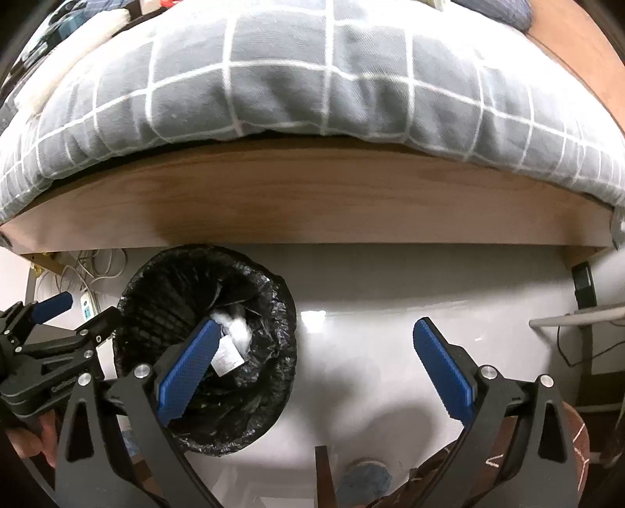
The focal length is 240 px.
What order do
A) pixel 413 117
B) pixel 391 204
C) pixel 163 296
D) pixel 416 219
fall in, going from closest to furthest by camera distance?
1. pixel 413 117
2. pixel 391 204
3. pixel 416 219
4. pixel 163 296

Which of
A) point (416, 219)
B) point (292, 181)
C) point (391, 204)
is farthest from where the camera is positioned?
point (416, 219)

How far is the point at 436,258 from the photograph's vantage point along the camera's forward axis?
573mm

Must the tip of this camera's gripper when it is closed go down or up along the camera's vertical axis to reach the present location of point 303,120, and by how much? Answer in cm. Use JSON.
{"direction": "up", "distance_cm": 10.6}

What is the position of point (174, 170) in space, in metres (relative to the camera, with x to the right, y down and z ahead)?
(-0.115, -0.067, 0.159)

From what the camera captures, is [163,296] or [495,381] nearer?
[495,381]

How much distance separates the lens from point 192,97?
88mm

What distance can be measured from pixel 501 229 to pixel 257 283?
348 mm

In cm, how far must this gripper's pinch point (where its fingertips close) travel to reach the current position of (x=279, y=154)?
11.3

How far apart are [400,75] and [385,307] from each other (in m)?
0.50

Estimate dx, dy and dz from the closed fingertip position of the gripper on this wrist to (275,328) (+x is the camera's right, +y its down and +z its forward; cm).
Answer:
(-5.0, 4.9, 13.8)

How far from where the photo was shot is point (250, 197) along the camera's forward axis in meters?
0.21

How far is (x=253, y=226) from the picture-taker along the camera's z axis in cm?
26.0

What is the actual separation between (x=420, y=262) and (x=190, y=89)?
58.7 centimetres

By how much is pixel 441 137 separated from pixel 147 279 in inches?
15.21

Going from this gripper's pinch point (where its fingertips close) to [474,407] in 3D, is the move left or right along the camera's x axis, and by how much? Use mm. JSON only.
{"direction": "right", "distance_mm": 48}

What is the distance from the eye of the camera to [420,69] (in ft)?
0.29

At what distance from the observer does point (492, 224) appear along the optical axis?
263 mm

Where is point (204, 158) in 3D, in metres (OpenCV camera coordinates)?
(-0.082, -0.070, 0.151)

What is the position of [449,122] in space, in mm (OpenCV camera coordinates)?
(73, -74, 105)

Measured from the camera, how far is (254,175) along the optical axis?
6.96 inches

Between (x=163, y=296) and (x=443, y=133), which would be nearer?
(x=443, y=133)

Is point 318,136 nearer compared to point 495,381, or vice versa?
point 495,381

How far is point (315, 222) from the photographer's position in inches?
10.12

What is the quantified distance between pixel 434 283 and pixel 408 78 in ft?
1.79

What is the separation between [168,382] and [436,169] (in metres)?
0.21

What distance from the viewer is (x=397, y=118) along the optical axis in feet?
0.35
